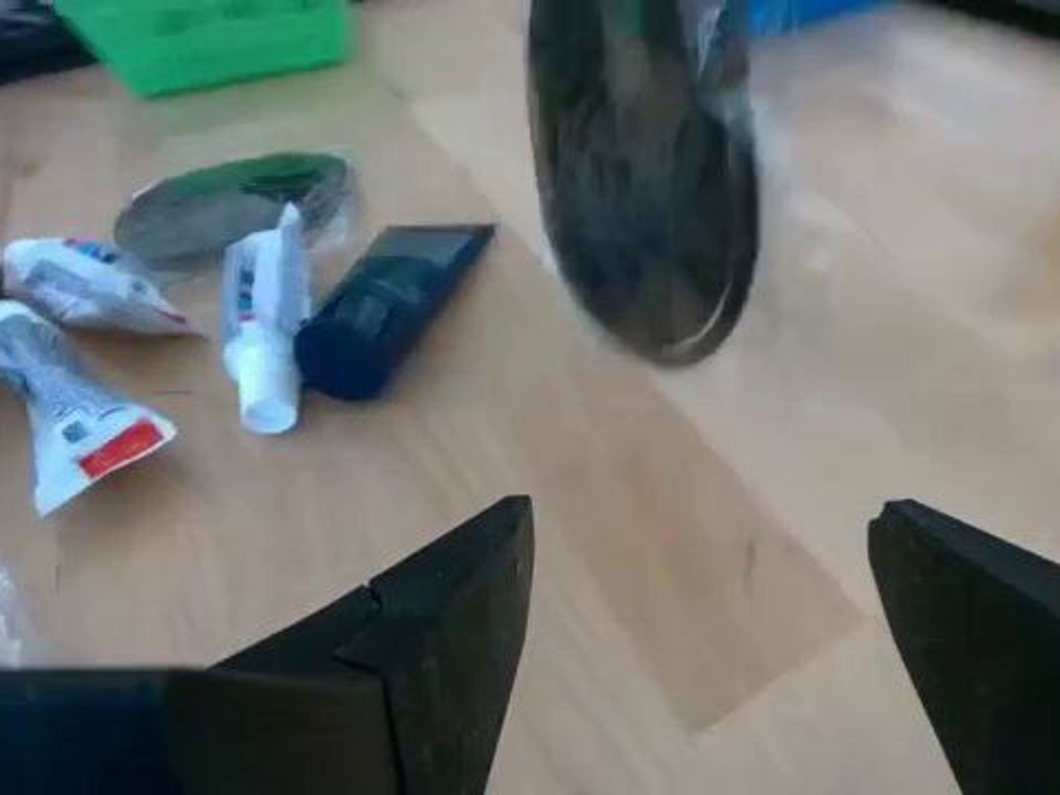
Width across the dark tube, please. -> Approximately 3.1 cm
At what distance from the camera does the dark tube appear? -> Approximately 22.0 cm
